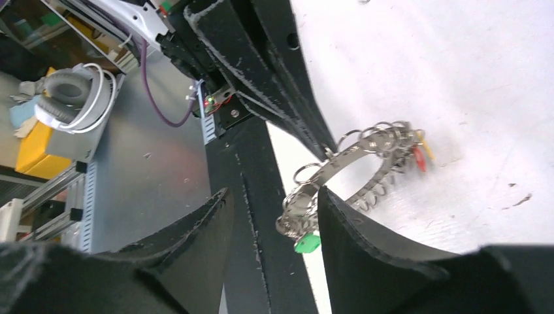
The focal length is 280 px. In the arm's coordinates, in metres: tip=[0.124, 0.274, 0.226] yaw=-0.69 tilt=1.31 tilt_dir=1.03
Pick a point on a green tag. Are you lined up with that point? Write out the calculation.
Green tag: at (308, 243)
Going straight down, the gripper lands at: (367, 236)
Error right in the picture ≈ -0.026 m
Error up in the picture ≈ -0.016 m
Picture right, in the arm's axes = (cos(yaw), sin(yaw)) = (cos(-0.69), sin(-0.69)) = (0.771, -0.637)
Picture up, in the arm's axes = (-sin(yaw), cos(yaw)) = (0.637, 0.771)
Move = error right × picture right + error up × picture up = -0.026 × (0.771, -0.637) + (-0.016) × (0.637, 0.771) = (-0.030, 0.004) m
New position = tip + move = (0.124, 0.274) + (-0.030, 0.004) = (0.094, 0.278) m
Length of the move = √((-0.030)² + 0.004²) = 0.030 m
Lined up (within 0.02 m)? 0.030 ≥ 0.02, so no
